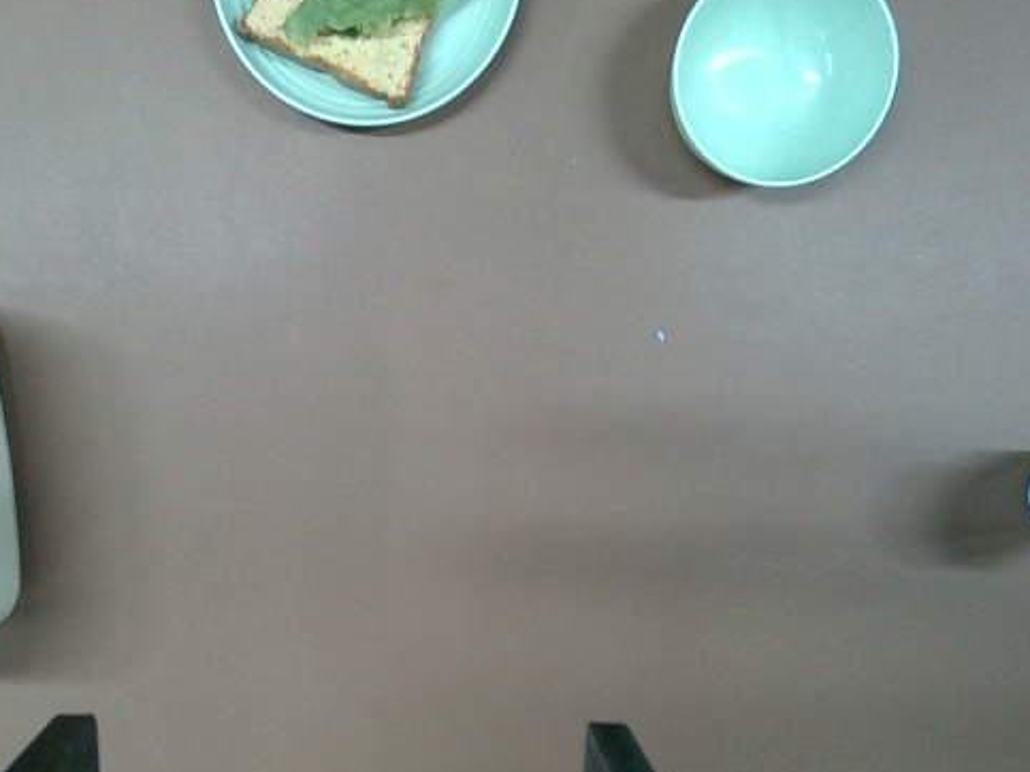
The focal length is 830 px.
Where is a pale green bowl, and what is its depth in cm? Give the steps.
Position in the image: (787, 45)
Edge pixels: (672, 68), (896, 68)
Size in pixels = 896 − 672 = 224 px
True size ≈ 13.1 cm
Depth = focal length × true size / size in pixels = 830 × 13.1 / 224 = 48.5 cm
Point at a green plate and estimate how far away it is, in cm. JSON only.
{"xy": [470, 28], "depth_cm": 53.1}
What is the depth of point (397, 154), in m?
0.555
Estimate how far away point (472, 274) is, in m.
0.569
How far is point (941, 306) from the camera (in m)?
0.566
